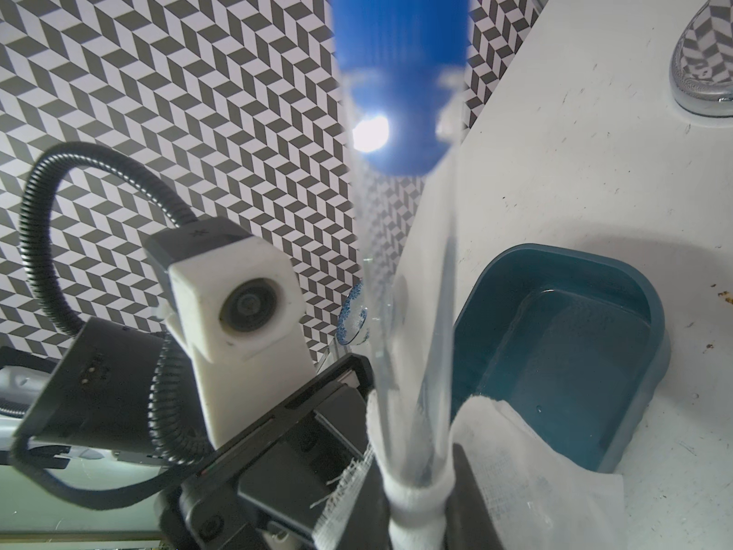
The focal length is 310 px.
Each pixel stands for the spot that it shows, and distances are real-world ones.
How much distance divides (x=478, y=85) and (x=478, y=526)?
0.670m

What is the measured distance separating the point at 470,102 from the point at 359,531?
66.3 centimetres

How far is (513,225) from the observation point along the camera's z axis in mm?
375

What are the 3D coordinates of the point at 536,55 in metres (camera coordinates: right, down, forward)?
(0.275, -0.329, 0.480)

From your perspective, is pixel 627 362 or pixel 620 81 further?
pixel 620 81

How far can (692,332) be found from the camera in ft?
0.628

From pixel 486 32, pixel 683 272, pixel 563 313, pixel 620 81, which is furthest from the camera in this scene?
pixel 486 32

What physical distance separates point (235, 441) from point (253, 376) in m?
0.023

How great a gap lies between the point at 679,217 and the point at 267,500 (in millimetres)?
333

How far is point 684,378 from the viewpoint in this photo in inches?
7.31

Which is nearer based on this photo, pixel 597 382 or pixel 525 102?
pixel 597 382

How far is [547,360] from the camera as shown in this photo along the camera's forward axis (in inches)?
10.58

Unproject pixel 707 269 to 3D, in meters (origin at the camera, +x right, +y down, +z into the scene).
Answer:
(0.249, -0.004, 0.198)

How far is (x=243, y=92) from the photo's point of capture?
19.93 inches

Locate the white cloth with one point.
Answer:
(419, 504)

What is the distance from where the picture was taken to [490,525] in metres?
0.057

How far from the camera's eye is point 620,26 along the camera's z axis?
360mm

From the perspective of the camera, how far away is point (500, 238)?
1.257 ft
